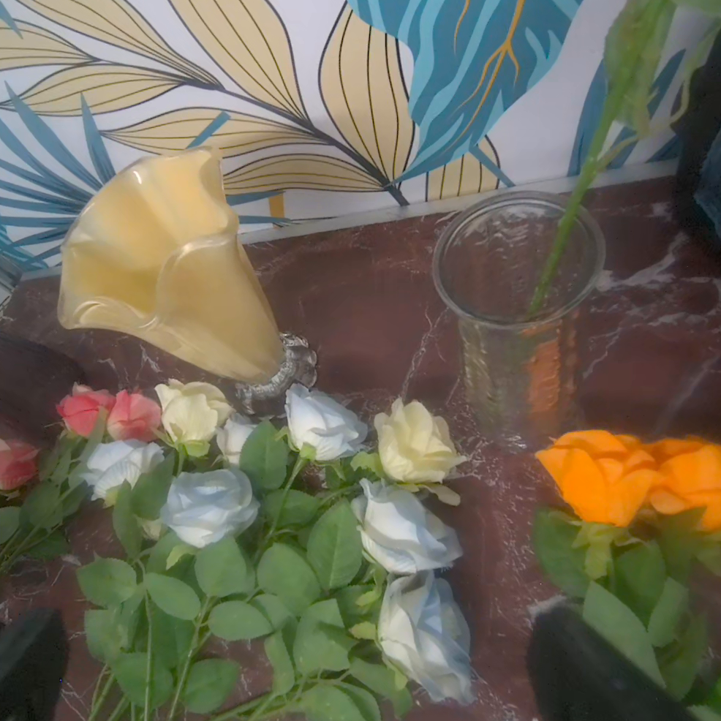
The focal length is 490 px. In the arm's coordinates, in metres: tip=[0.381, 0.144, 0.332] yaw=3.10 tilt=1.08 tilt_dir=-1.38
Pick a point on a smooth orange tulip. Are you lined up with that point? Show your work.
Smooth orange tulip: at (599, 464)
Going straight down, the gripper lands at: (461, 673)
Gap right in the picture ≈ 0.106 m
Gap up in the picture ≈ 0.107 m
Picture right, in the arm's axes = (cos(yaw), sin(yaw)) = (cos(3.10), sin(3.10)) = (-0.999, 0.042)
Picture up, in the arm's axes = (-sin(yaw), cos(yaw)) = (-0.042, -0.999)
Move = gap right × picture right + gap up × picture up = 0.106 × (-0.999, 0.042) + 0.107 × (-0.042, -0.999) = (-0.110, -0.102) m
New position = tip + move = (0.381, 0.144) + (-0.110, -0.102) = (0.271, 0.042) m
Distance to move = √((-0.110)² + (-0.102)²) = 0.150 m
Lined up (within 0.02 m)? 0.150 ≥ 0.02, so no
